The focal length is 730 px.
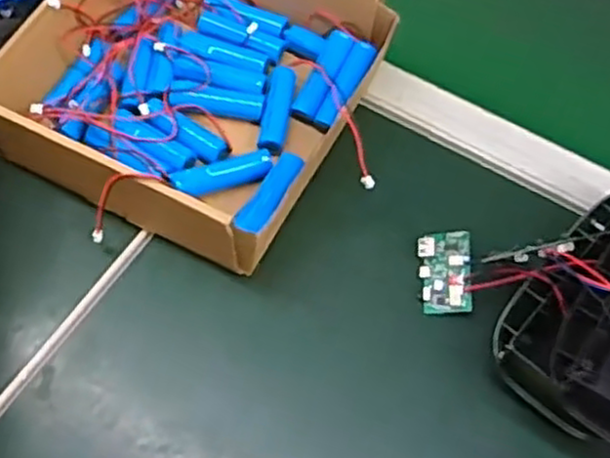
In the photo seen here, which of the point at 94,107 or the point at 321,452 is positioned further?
the point at 94,107

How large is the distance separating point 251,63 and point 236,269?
15.7 centimetres

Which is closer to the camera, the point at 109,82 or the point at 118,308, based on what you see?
the point at 118,308

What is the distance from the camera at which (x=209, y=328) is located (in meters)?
0.45

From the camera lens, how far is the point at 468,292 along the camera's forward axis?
45.2cm

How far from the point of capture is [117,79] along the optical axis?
1.680ft

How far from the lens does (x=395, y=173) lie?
0.51 m

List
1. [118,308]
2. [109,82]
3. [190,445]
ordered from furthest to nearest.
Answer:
1. [109,82]
2. [118,308]
3. [190,445]

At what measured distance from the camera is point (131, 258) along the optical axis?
47.3 cm

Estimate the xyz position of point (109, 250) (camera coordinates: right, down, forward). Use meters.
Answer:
(-0.130, 0.014, 0.479)

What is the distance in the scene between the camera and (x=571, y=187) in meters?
0.49

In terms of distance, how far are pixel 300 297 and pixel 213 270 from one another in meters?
0.06

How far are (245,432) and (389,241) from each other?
6.07 inches

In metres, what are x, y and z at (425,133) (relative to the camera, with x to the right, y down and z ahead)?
(0.087, -0.069, 0.531)

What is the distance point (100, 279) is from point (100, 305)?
18 millimetres

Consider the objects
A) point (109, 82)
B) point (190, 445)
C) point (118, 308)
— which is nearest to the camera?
point (190, 445)

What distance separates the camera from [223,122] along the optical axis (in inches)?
19.85

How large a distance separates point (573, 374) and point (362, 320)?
0.435 feet

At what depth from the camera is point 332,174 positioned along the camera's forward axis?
501 millimetres

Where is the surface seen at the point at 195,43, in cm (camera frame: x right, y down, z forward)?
(-8.0, -13.5, 53.0)

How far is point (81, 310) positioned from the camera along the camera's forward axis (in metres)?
0.45

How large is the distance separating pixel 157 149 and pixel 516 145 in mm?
248

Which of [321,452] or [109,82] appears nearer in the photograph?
[321,452]
